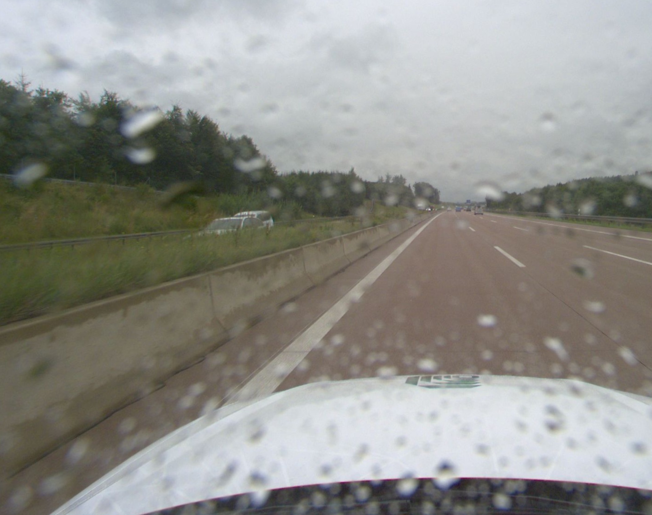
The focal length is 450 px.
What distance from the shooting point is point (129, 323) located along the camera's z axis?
14.8 ft

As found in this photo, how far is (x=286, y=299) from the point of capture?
25.5 ft

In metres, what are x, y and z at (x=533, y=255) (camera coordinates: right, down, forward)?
(6.44, 0.01, 12.95)

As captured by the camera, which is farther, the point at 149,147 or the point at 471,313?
the point at 149,147

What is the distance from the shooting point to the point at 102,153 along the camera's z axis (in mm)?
60606

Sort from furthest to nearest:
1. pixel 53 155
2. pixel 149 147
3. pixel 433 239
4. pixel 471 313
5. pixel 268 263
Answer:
1. pixel 149 147
2. pixel 53 155
3. pixel 433 239
4. pixel 268 263
5. pixel 471 313

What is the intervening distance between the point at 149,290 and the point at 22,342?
139 centimetres

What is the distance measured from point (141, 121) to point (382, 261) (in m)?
58.6

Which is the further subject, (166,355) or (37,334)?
(166,355)

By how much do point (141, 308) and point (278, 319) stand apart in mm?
2272

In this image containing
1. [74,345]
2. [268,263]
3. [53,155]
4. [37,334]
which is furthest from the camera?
[53,155]

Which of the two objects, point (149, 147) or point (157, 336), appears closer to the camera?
point (157, 336)

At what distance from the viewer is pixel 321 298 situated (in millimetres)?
8099

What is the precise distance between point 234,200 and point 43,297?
6344cm

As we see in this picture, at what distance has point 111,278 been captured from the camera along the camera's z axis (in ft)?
14.9

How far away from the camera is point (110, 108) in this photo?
60.8m

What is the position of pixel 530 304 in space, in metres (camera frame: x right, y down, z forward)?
(3.15, 0.75, 6.50)

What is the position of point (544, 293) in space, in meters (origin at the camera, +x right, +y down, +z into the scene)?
(3.81, 0.66, 7.30)

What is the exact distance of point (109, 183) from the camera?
59144mm

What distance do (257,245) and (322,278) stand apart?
7.20ft

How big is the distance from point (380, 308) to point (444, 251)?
863 cm

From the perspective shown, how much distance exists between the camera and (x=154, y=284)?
5.12 m

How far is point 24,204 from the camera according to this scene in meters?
38.2
